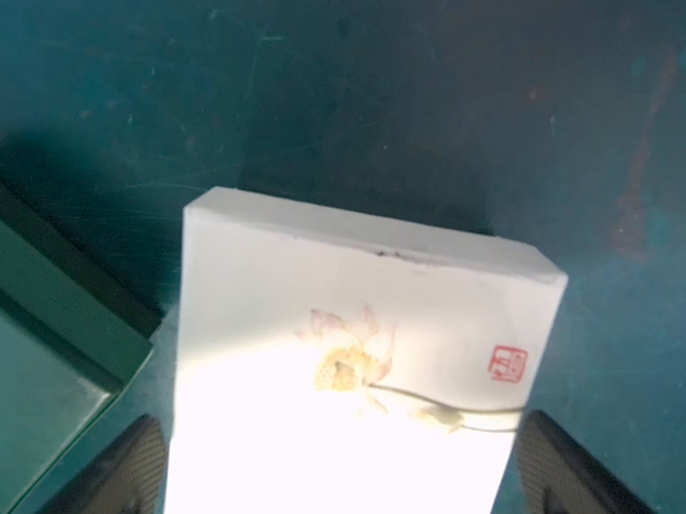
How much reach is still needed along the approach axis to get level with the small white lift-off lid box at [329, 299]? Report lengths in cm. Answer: About 1.1 centimetres.
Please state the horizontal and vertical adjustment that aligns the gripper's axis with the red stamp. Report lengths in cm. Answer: Shift 4.1 centimetres right and 2.1 centimetres up.
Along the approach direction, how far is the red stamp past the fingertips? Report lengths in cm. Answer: 0.7 centimetres forward.
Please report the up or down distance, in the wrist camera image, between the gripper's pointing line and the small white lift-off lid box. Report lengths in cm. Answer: Move 3.3 centimetres up.
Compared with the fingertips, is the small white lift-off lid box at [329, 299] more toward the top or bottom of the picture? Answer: The small white lift-off lid box at [329, 299] is closer to the top edge than the fingertips.
